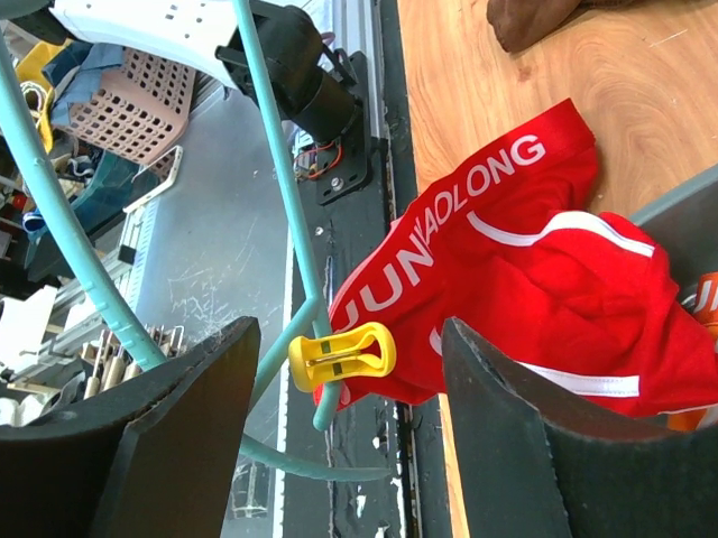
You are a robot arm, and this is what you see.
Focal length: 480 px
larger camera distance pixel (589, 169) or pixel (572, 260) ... Pixel (589, 169).
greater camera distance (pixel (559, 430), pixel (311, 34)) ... Pixel (311, 34).
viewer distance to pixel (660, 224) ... 23 cm.
